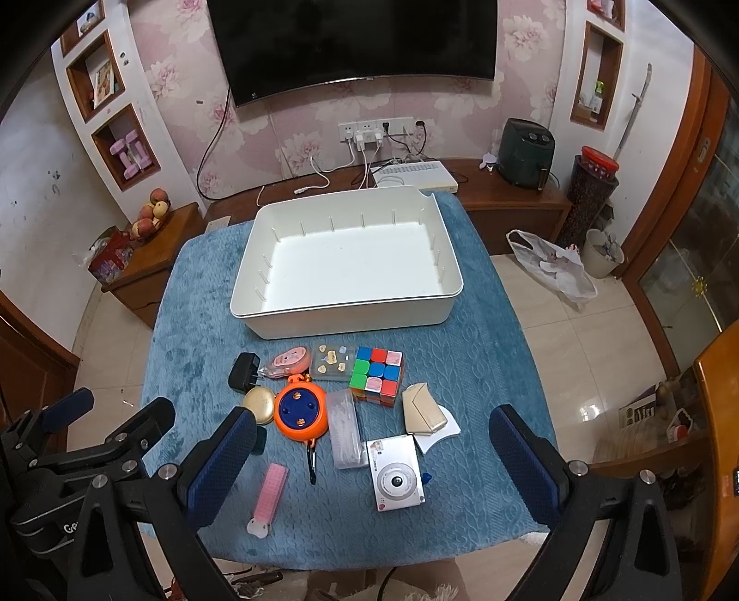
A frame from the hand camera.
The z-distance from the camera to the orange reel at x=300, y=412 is 0.329 m.
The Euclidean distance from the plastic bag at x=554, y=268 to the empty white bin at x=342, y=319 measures 1.285 m.
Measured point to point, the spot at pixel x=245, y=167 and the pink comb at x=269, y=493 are 1.334 m apart.
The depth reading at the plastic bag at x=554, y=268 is 1.196 m.
